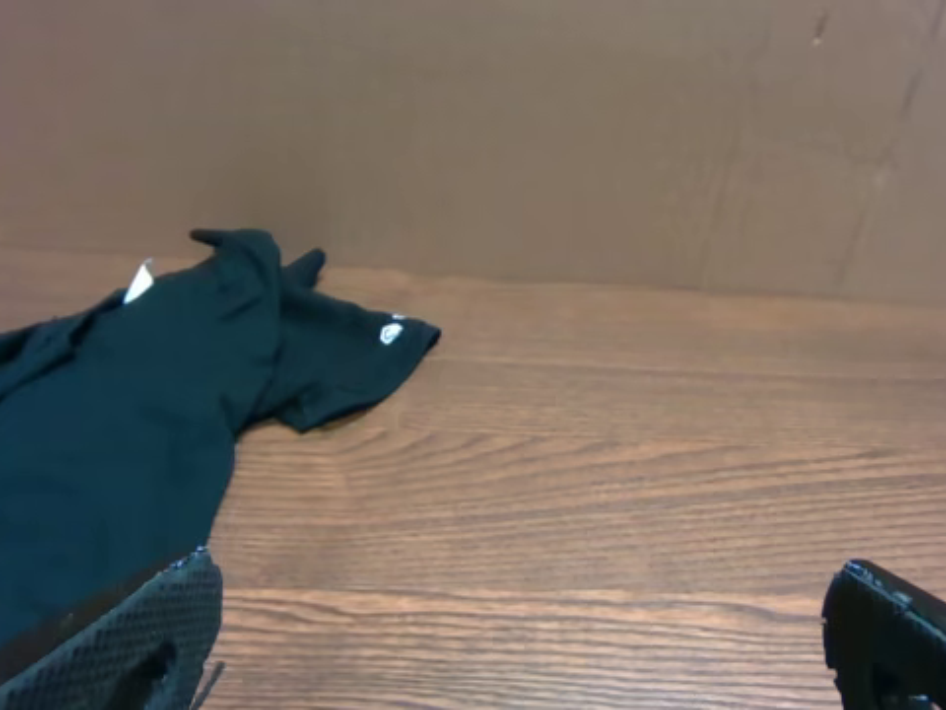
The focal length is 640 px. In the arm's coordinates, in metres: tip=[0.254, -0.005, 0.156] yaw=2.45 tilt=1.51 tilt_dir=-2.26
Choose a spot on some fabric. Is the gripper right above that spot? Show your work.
Fabric: at (73, 421)
Spot straight below the gripper: below the image
Offset right in the image ≈ -0.217 m
Offset up in the image ≈ 0.193 m
Image right, in the arm's axes = (cos(yaw), sin(yaw)) = (cos(2.45), sin(2.45)) = (-0.770, 0.638)
Image up, in the arm's axes = (-sin(yaw), cos(yaw)) = (-0.638, -0.770)
Move = offset right * image right + offset up * image up = -0.217 * (-0.770, 0.638) + 0.193 * (-0.638, -0.770) = (0.044, -0.287) m
Target = tip + move = (0.254, -0.005) + (0.044, -0.287) = (0.298, -0.292) m
Length of the move = sqrt(0.044^2 + (-0.287)^2) = 0.290 m
Lined up (within 0.02 m)? 0.290 >= 0.02, so no
